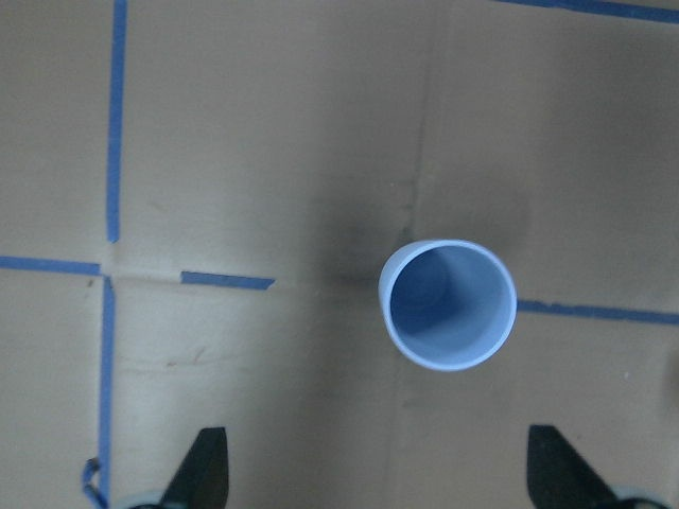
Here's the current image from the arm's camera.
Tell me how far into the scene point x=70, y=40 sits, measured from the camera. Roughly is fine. Somewhere near 37 centimeters.
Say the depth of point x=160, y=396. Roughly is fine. 40 centimeters.
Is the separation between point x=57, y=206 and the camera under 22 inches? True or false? true
